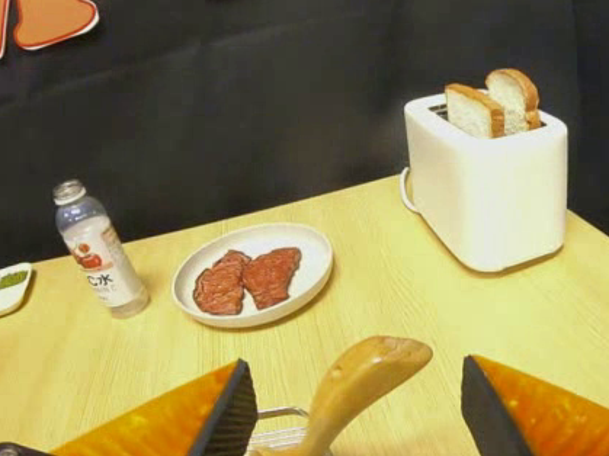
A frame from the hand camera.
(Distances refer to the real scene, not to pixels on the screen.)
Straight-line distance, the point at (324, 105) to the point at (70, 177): 45 centimeters.
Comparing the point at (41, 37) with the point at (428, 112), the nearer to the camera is the point at (428, 112).
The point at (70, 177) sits 72 centimeters from the camera.
